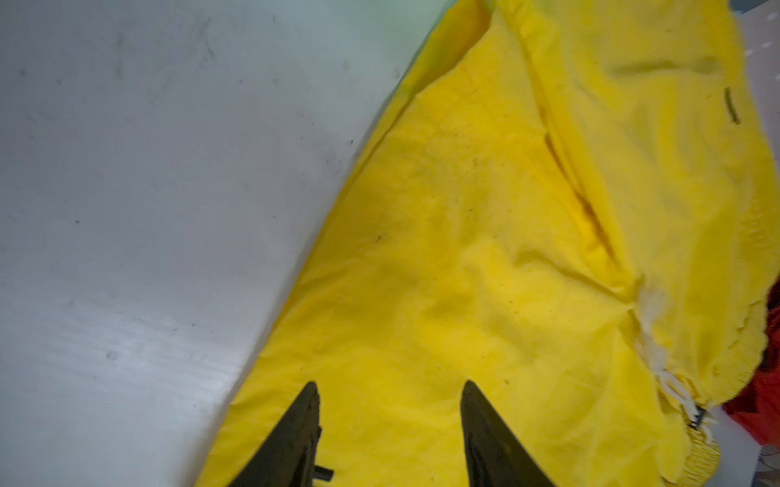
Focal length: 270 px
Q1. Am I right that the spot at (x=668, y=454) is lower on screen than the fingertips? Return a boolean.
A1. True

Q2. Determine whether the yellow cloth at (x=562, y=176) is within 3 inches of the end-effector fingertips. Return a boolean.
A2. False

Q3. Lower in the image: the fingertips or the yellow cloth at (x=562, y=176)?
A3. The fingertips

